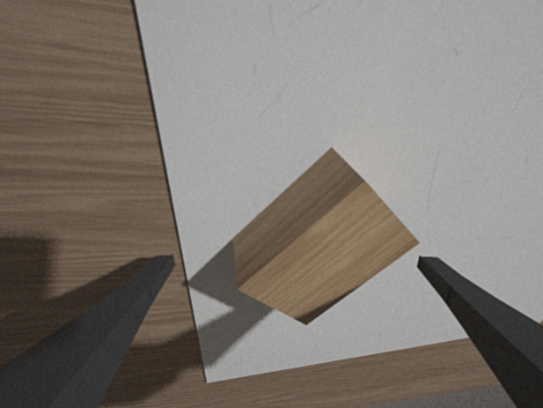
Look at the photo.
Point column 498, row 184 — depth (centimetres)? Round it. Around 14 centimetres.
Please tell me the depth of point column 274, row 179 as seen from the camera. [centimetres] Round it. The depth is 11 centimetres.
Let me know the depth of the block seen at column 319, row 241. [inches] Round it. The camera is 4 inches from the block seen at column 319, row 241.
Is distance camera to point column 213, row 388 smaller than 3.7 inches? No
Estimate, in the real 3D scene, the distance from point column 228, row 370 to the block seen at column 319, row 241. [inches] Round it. Roughly 6 inches in a straight line.
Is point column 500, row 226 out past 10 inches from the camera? No
